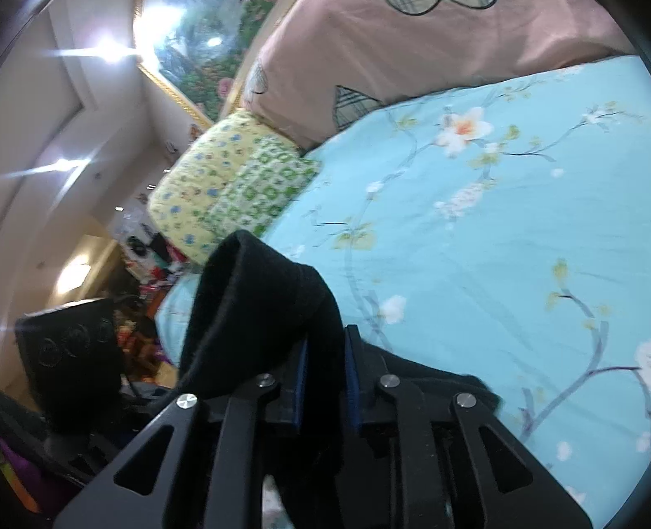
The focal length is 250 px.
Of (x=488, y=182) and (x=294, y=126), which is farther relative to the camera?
(x=294, y=126)

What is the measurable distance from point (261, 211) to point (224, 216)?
0.117 meters

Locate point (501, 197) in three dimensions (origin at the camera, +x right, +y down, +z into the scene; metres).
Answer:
(0.159, -0.061, 0.184)

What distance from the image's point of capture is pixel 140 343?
130.46 inches

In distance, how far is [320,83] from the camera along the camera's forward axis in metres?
0.495

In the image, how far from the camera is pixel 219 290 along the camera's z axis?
0.124 metres

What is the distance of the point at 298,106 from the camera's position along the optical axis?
0.601 m

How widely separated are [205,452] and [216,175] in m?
0.809

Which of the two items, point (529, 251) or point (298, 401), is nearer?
point (298, 401)

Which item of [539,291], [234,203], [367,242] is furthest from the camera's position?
[234,203]

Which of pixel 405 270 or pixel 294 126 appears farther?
pixel 294 126

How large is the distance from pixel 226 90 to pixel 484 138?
1276 millimetres

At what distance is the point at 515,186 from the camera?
0.571 feet

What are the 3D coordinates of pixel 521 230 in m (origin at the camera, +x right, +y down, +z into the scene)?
(0.147, -0.026, 0.149)

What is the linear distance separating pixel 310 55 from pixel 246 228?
0.474m

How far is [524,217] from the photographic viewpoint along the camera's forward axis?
15.1cm

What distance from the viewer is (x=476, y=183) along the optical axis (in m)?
0.226

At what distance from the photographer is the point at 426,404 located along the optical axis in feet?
0.229

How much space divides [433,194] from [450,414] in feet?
0.864

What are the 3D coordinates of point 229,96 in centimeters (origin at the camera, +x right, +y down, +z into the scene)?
(-48.9, -86.9, 103.6)

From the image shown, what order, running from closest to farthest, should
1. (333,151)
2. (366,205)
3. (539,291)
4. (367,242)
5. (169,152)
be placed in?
(539,291), (367,242), (366,205), (333,151), (169,152)

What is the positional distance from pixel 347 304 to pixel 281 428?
8.11 inches

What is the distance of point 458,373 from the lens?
12.6 cm
